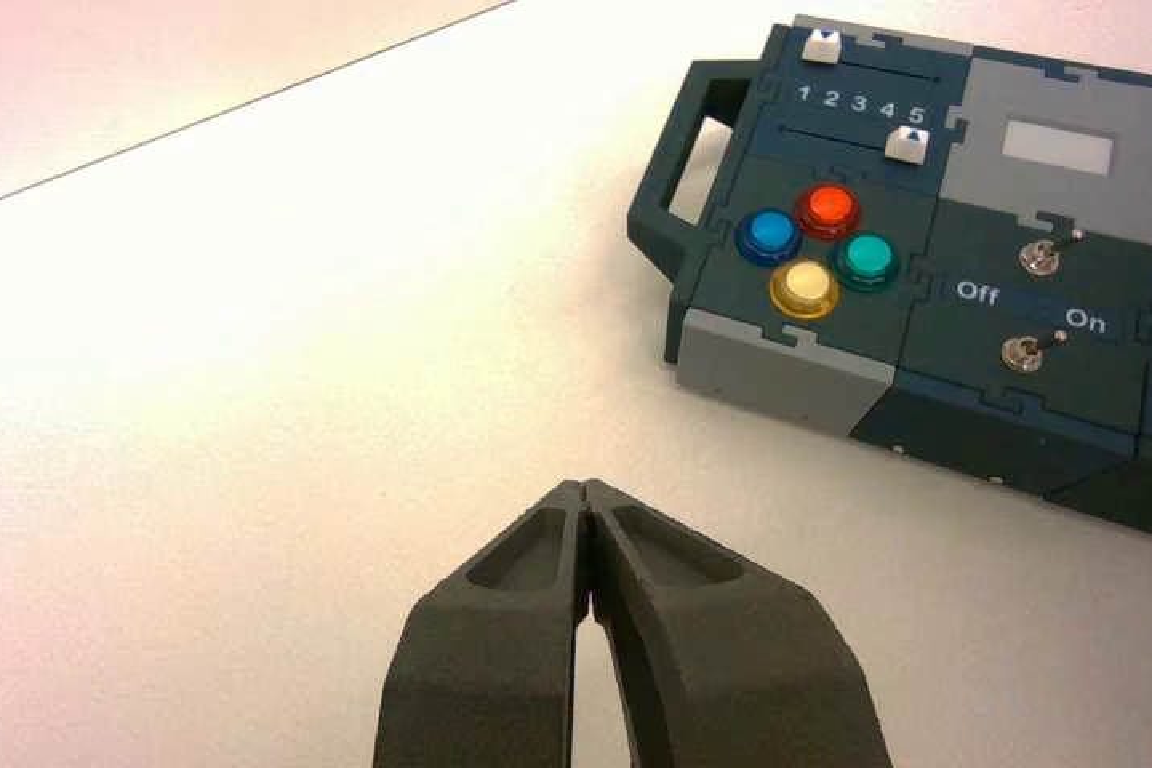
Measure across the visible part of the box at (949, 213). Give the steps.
Real size ≈ 23.3 cm
Edge pixels: (909, 454), (977, 47)
Apparent size = √((977 - 909)² + (454 - 47)²) = 413 px
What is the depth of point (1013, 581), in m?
0.361
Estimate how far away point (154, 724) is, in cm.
38.7
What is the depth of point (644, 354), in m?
0.437
